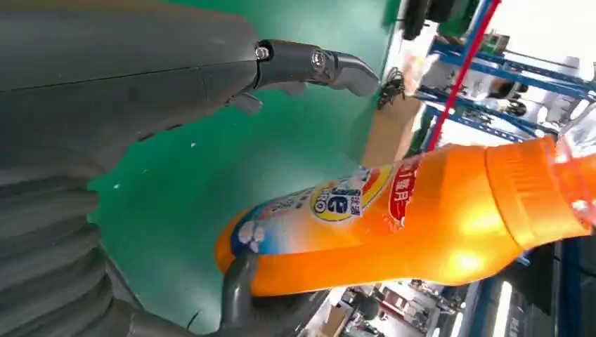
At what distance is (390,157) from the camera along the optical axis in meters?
0.972

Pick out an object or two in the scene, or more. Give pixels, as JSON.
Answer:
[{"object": "bottle", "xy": [393, 217]}]

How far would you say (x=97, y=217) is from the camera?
282 millimetres

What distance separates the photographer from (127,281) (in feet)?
1.136
